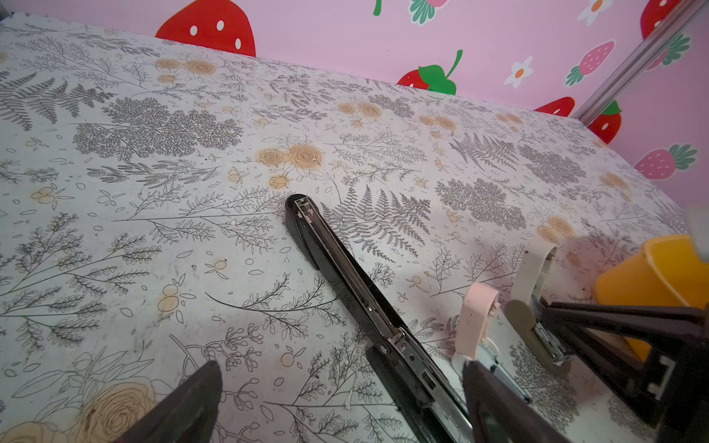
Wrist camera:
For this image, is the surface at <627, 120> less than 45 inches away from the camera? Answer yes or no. Yes.
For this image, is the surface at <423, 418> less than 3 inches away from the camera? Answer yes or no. No.
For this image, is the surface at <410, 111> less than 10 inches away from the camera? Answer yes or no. No.
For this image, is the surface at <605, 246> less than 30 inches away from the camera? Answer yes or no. Yes.
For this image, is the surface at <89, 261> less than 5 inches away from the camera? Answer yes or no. No.
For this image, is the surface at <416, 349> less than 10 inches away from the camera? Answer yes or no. Yes.
